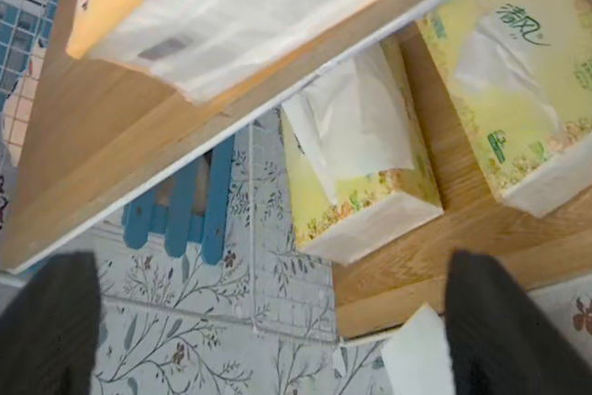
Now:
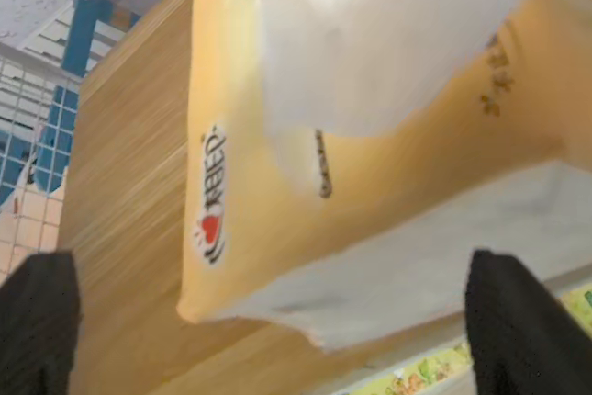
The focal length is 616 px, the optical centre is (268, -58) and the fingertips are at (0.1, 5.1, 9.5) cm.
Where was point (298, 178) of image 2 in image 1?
out of view
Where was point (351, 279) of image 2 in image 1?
[182, 21]
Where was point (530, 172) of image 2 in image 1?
out of view
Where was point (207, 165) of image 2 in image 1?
out of view
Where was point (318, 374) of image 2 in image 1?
[193, 122]
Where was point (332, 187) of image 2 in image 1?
out of view
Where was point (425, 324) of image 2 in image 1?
[259, 73]
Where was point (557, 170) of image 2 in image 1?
out of view
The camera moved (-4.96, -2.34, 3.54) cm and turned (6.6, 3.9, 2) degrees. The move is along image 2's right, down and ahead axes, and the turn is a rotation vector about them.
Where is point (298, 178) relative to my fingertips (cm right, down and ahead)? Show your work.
Match in image 1: out of view, so can't triangulate
Estimated depth ≈ 11.7 cm
Right of the camera ≈ 0.6 cm
Down from the camera ≈ 4.2 cm
From the fingertips = (right, down, depth) - fingertips = (0.6, 4.2, 11.7) - (0.1, 5.1, 9.5) = (0.5, -0.9, 2.2) cm
Would the fingertips close on that exact spot? no
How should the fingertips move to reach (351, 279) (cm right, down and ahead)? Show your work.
Match in image 1: (182, 21)
Lens distortion: small
Without the rotation = (182, 21) rotated by (-6.6, -3.9, -2) degrees = (141, 100)
Shift in x = 141 - 351 = -210 px
Pixels from centre = 141 - 268 = -127 px
Depth = (focal length · move right - pixels from centre · move ahead) / shift = (616 · (-4.96) - (-127) · 3.54) / (-210) = (-3055.36 - (-449.58)) / (-210) = -2605.78 / (-210) = 12.4 cm
Right of the camera ≈ 1.7 cm
Down from the camera ≈ 6.3 cm
From the fingertips = (right, down, depth) - fingertips = (1.7, 6.3, 12.4) - (0.1, 5.1, 9.5) = (1.6, 1.2, 2.9) cm
Would the fingertips close on that exact spot? no
